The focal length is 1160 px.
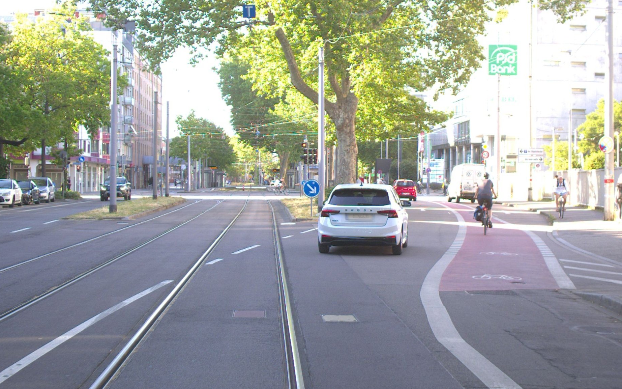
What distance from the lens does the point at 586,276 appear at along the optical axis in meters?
19.2

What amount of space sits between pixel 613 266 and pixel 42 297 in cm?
1139

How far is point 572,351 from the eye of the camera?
10.5 m

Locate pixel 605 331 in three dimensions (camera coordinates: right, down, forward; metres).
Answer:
(3.12, 1.44, 12.23)

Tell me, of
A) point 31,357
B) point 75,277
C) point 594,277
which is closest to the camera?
point 31,357

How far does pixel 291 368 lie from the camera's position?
9553 mm

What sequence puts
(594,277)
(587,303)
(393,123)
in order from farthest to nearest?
(393,123) → (594,277) → (587,303)

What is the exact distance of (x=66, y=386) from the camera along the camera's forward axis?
8454 mm

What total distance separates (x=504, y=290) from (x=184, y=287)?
457cm

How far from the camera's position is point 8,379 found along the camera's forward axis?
28.7ft

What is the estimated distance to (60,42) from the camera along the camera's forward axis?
253 ft

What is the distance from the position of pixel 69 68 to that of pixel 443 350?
69121 millimetres

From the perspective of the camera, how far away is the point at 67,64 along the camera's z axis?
79.3m

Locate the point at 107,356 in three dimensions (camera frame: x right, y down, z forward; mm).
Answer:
(-1762, 1384, 9975)

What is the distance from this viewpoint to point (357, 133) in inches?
2124

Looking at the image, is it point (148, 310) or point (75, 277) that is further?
point (75, 277)

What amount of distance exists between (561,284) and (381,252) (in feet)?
21.6

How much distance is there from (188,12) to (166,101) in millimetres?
17009

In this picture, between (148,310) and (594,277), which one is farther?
(594,277)

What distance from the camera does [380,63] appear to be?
45011 millimetres

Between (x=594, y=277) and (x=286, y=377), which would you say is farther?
(x=594, y=277)

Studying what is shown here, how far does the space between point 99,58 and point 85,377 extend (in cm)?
7098

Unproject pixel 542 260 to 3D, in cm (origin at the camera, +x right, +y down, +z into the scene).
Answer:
(450, 127, 2251)
